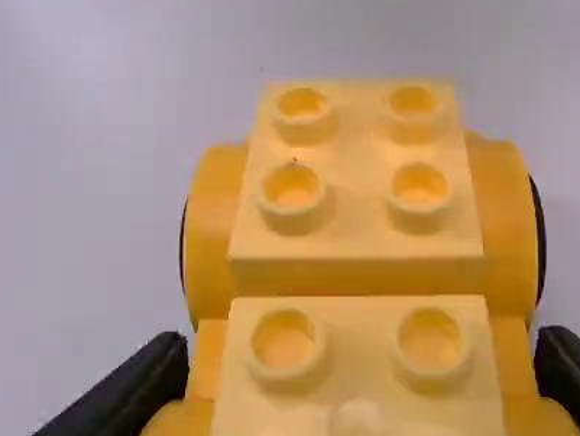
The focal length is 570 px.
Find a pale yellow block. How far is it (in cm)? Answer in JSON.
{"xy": [350, 394], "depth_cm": 6.3}
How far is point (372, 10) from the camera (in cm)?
18.0
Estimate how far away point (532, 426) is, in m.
0.069
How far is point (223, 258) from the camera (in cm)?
8.6
